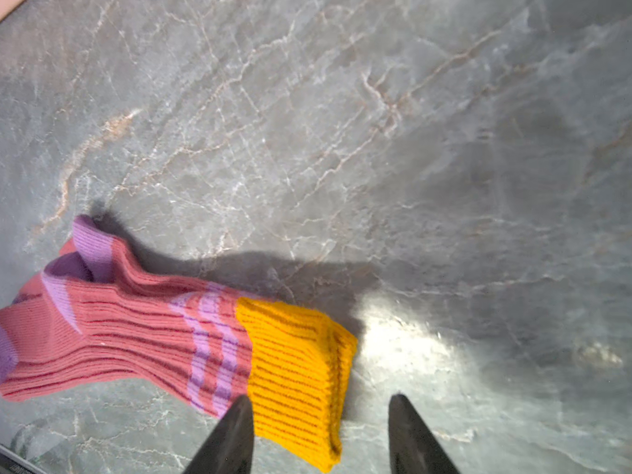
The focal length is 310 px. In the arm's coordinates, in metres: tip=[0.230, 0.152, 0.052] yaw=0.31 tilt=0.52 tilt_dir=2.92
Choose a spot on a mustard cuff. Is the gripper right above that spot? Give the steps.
Mustard cuff: pixel (295, 367)
Spot straight below the gripper: (359, 351)
Gap right in the picture ~ -0.023 m
Gap up in the picture ~ -0.005 m
Picture right, in the arm's axes = (cos(yaw), sin(yaw)) = (cos(0.31), sin(0.31)) = (0.952, 0.305)
Picture up, in the arm's axes = (-sin(yaw), cos(yaw)) = (-0.305, 0.952)
Move = gap right * picture right + gap up * picture up = -0.023 * (0.952, 0.305) + (-0.005) * (-0.305, 0.952) = (-0.020, -0.012) m
New position = tip + move = (0.230, 0.152) + (-0.020, -0.012) = (0.210, 0.140) m
Length of the move = sqrt((-0.020)**2 + (-0.012)**2) = 0.023 m
Lined up (within 0.02 m)? 0.023 >= 0.02, so no
